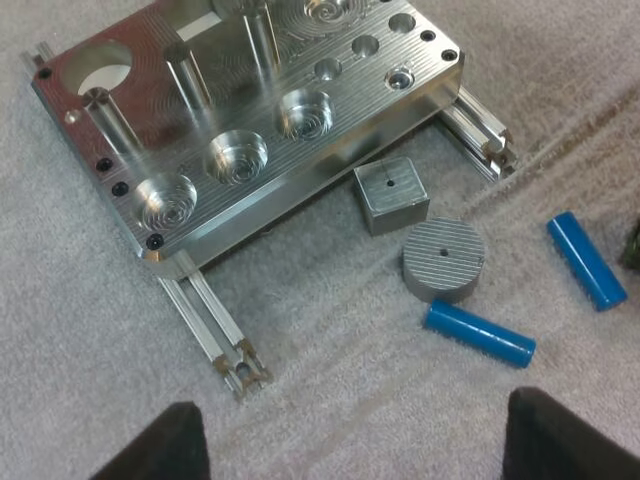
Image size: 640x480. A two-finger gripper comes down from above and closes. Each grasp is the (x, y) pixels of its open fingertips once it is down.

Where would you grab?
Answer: [[87, 144], [143, 112]]

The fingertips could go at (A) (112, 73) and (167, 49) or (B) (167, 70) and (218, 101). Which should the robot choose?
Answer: B

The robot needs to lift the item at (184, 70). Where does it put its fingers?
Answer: [[163, 98], [220, 75]]

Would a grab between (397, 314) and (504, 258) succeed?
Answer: Yes

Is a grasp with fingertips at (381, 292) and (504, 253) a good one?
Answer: Yes

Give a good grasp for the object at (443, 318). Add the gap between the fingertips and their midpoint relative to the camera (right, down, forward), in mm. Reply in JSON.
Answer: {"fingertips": [[404, 317], [501, 267]], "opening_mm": 70, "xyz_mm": [76, 26, 383]}

